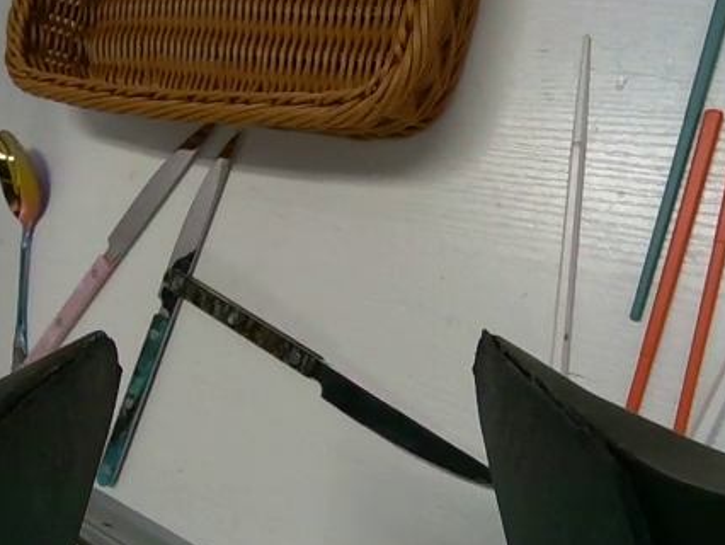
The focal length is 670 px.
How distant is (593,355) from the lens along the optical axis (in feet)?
0.955

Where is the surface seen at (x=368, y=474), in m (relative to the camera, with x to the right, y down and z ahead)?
(0.003, 0.101, 0.334)

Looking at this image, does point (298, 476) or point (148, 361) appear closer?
point (298, 476)

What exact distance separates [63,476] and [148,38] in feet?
1.222

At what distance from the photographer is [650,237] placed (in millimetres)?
285

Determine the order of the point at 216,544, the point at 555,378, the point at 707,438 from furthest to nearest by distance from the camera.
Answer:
1. the point at 216,544
2. the point at 707,438
3. the point at 555,378

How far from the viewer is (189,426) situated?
39.0cm

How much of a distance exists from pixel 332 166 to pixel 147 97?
4.18 inches

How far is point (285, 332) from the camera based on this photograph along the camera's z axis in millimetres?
365

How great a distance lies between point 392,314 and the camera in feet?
1.104

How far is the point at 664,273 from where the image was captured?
0.279 meters

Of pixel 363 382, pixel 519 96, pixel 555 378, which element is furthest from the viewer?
pixel 363 382

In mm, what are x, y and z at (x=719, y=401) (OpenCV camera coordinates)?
(139, 50, 266)

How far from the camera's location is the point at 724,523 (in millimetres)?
60

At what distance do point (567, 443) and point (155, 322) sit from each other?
344mm

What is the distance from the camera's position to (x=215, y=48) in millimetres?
399

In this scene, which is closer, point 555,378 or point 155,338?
point 555,378

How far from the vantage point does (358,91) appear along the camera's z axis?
0.288 metres

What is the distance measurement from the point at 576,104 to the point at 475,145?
0.158 ft

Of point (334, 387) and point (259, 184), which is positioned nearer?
point (334, 387)

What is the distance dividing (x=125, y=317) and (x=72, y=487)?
31.9cm

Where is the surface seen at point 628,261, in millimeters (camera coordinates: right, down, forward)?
(113, -5, 288)

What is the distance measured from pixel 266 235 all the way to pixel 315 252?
0.115 feet
